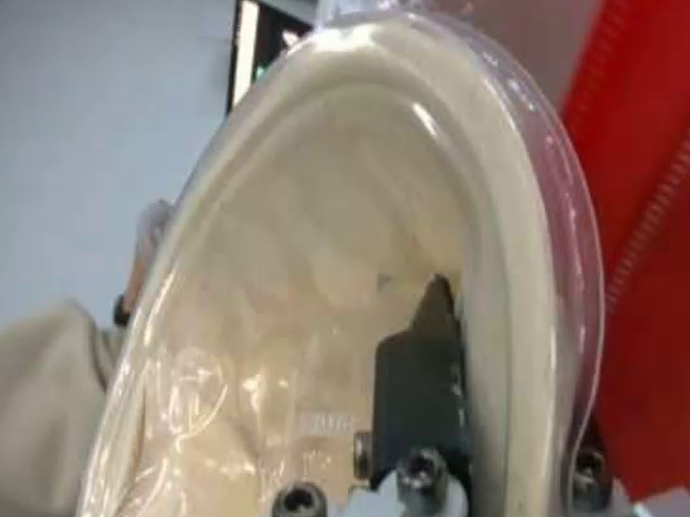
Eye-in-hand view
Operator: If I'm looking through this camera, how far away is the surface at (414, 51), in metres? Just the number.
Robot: 0.137
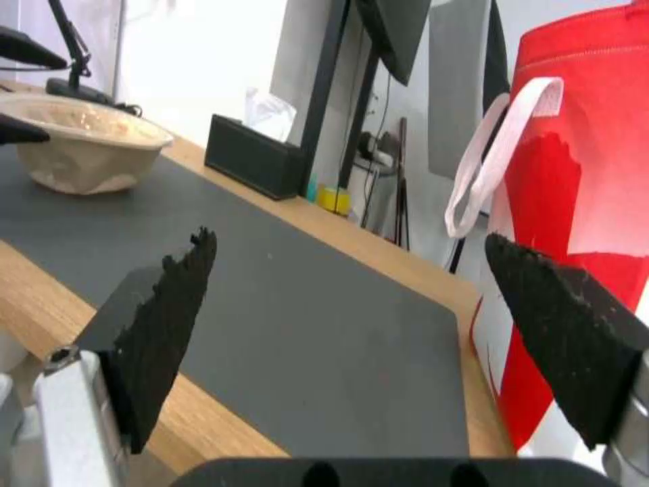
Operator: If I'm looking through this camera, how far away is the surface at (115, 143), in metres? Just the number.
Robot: 0.404
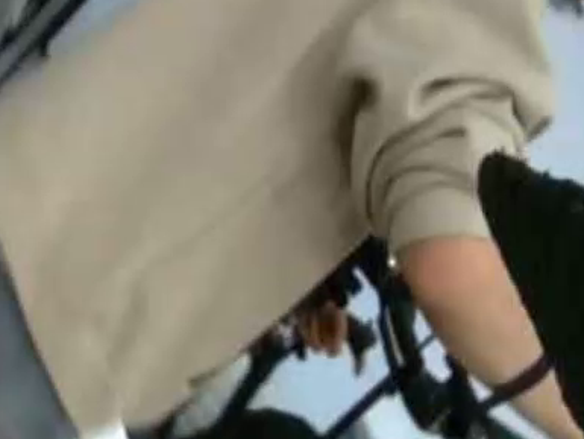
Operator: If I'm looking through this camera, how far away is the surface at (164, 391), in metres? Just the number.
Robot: 0.863
